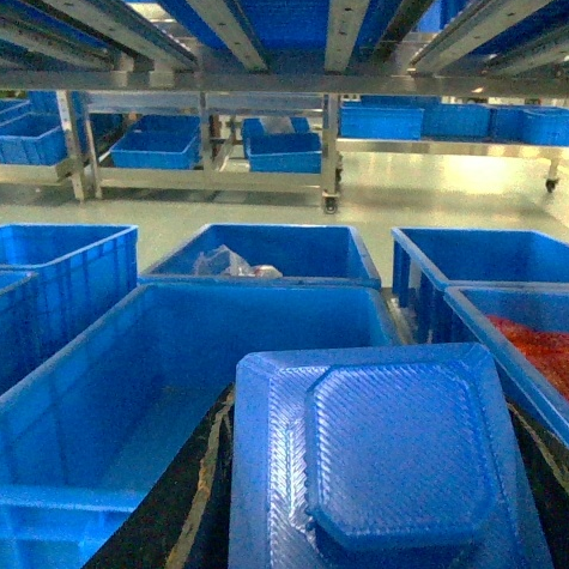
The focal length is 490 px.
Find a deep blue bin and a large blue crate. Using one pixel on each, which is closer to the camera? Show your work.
Deep blue bin: at (381, 460), depth ≈ 6.5 cm
Large blue crate: at (64, 413), depth ≈ 42.4 cm
Comparison: 6.5 < 42.4
Closer: deep blue bin
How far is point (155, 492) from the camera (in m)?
0.064
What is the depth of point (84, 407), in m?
0.462
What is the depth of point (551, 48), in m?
0.678
